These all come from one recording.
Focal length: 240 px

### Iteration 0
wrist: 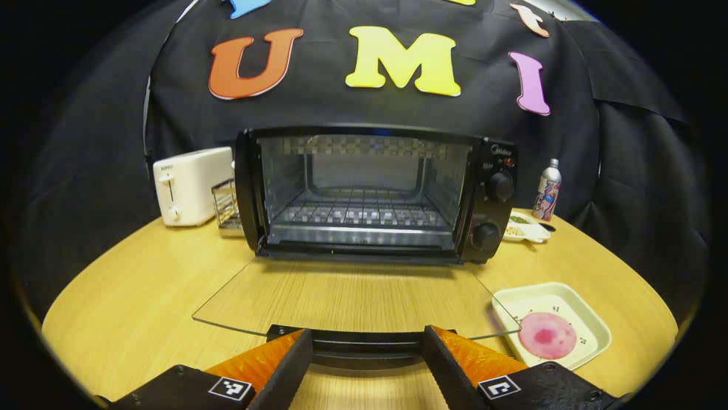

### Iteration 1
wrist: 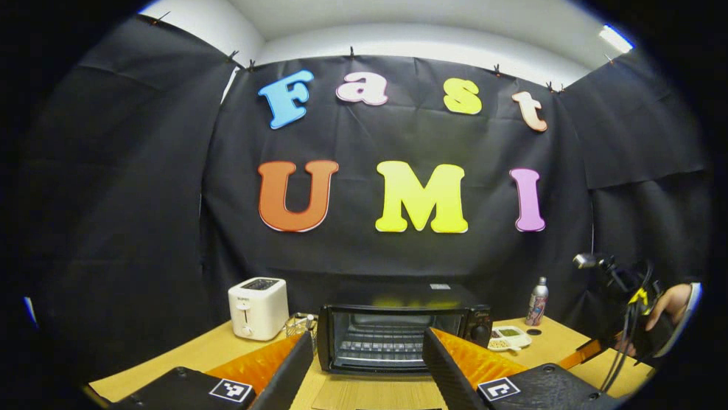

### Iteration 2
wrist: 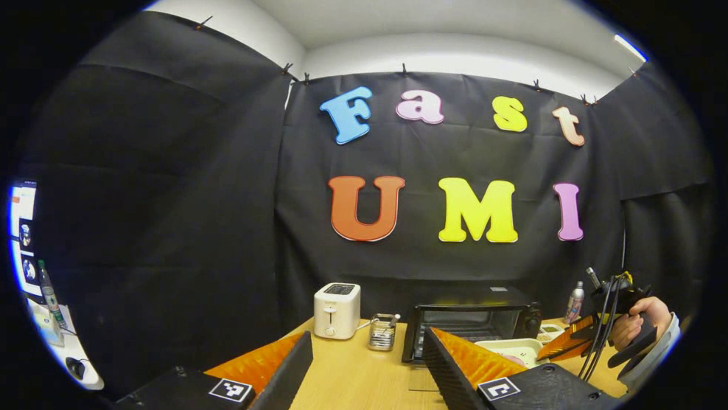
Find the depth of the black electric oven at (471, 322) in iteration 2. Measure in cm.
54.1
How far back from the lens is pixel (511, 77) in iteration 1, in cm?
93.9
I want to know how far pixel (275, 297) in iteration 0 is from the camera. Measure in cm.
21.8
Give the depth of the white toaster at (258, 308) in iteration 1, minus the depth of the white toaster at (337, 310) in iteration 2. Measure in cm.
-10.1
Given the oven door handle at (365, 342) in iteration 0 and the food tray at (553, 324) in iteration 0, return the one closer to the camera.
oven door handle
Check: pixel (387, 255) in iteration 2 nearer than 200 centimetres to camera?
Yes.
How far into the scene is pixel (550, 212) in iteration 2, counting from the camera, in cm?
73.8
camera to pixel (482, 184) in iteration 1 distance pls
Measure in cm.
78.9
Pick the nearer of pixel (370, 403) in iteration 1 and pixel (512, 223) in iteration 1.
pixel (370, 403) in iteration 1
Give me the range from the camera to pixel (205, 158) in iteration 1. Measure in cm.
73.6
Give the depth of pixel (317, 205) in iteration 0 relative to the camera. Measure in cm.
37.6
